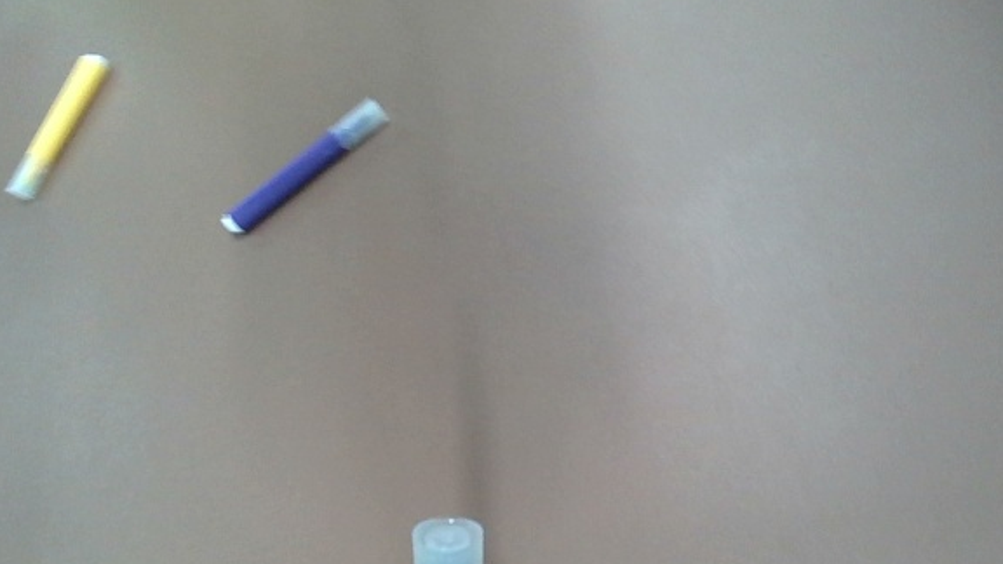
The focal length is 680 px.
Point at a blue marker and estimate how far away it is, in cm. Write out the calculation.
Pixel: (368, 117)
Edge pixels: (228, 229), (381, 107)
Size in the image = √((381 − 228)² + (229 − 107)²) = 196 px
Physical size ≈ 13.4 cm
Distance = focal length × physical size ÷ size in the image = 680 × 13.4 ÷ 196 = 46.5 cm
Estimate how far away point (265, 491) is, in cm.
41.1
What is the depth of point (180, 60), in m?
0.537
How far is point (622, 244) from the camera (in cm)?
38.1
